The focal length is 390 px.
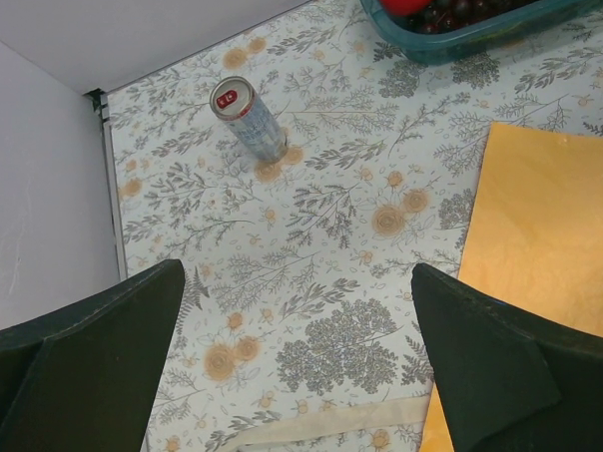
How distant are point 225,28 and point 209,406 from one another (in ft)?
1.840

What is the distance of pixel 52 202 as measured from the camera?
1.771 feet

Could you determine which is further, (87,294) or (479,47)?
(87,294)

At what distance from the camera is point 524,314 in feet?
0.308

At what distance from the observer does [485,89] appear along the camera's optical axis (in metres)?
0.493

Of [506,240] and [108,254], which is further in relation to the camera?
[108,254]

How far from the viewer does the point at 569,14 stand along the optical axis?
0.480 meters

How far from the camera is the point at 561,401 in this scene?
65 millimetres

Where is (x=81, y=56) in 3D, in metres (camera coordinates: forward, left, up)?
(0.610, 0.348, 0.268)

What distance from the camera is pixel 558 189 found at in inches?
17.37

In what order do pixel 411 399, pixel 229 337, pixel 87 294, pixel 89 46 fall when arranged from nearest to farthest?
pixel 411 399 → pixel 229 337 → pixel 87 294 → pixel 89 46

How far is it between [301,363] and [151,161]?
0.381 m

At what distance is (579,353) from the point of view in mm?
65

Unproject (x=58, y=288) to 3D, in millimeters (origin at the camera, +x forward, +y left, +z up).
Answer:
(501, 315, -81)

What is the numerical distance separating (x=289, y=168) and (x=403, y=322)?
9.87 inches

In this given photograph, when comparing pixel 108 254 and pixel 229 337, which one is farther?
pixel 108 254

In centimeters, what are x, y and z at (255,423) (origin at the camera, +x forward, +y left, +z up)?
(47.2, 5.6, -23.9)

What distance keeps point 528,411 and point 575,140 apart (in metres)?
0.483

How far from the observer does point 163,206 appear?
58.3 centimetres

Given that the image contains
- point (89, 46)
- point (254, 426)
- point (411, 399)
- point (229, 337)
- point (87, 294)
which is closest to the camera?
point (411, 399)

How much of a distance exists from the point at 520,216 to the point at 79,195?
2.008 feet

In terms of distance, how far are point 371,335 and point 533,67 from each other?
0.387 m

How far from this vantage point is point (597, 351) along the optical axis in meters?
0.066
